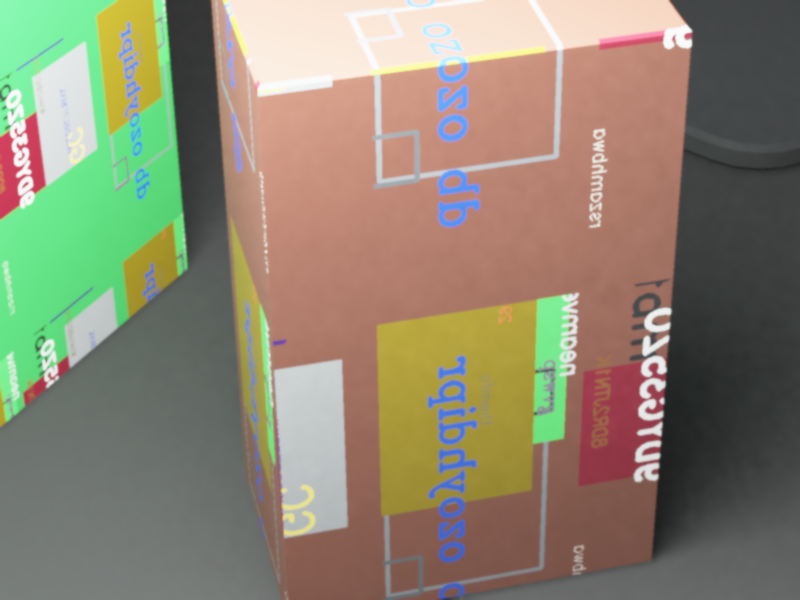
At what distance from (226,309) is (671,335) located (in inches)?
5.29

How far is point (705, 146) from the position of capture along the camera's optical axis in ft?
2.343

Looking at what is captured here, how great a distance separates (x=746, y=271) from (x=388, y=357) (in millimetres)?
200

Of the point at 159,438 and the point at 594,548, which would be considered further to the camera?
the point at 159,438

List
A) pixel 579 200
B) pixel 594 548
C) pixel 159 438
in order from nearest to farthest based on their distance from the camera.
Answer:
pixel 579 200, pixel 594 548, pixel 159 438

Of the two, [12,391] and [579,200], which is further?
[12,391]

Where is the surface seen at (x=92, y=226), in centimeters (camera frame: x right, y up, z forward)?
(-8.8, 2.1, 61.9)

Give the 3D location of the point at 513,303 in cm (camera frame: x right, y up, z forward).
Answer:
(2.6, -0.1, 50.1)

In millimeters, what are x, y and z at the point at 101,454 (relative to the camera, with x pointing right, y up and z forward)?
(-83, -43, 601)

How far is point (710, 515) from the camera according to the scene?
1.893ft

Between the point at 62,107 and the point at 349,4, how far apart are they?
137 mm

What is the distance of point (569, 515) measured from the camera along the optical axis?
1.789ft

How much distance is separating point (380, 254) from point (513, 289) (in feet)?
0.115

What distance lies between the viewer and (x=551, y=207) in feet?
1.602

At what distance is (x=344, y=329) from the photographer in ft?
1.620

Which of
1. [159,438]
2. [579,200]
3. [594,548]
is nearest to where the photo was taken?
[579,200]

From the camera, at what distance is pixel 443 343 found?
1.651ft

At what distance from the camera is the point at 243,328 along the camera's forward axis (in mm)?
543

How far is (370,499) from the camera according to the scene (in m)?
0.526

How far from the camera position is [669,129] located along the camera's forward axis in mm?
484

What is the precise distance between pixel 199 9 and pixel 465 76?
36.3cm

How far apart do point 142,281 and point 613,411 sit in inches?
7.15

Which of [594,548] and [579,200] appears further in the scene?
[594,548]
